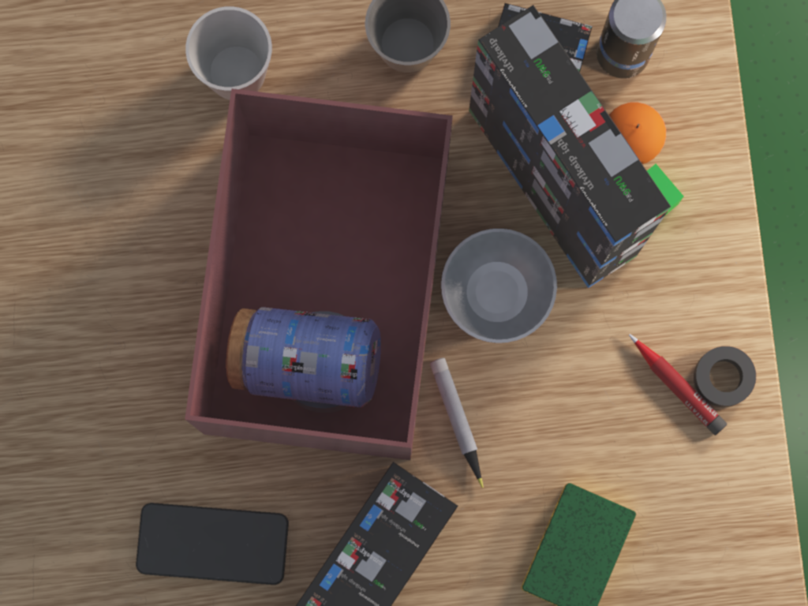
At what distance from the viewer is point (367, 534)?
187.0 centimetres

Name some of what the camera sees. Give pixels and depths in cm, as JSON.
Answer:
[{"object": "cup", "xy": [407, 31], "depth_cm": 200.4}]

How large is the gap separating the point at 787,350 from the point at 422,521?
0.899 m

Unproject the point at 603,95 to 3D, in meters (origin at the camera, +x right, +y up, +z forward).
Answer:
(0.196, 0.203, 1.999)

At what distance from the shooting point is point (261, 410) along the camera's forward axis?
1.953 m

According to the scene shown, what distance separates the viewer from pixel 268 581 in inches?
75.77

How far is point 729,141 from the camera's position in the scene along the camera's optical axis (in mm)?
1993

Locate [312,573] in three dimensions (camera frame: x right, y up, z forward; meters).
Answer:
(-0.087, -0.257, 1.934)

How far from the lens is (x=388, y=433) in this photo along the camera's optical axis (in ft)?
6.396

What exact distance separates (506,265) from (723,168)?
233mm

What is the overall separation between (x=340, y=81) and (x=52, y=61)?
284 millimetres

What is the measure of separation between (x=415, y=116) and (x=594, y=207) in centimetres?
20.5

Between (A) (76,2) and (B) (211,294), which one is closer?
(B) (211,294)

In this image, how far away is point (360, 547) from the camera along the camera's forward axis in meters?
1.868

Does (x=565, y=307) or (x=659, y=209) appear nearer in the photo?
(x=659, y=209)

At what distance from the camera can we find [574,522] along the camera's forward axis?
191.4 cm

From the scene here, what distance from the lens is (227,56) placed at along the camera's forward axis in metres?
2.001

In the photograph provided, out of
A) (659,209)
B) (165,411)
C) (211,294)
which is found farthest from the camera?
(165,411)
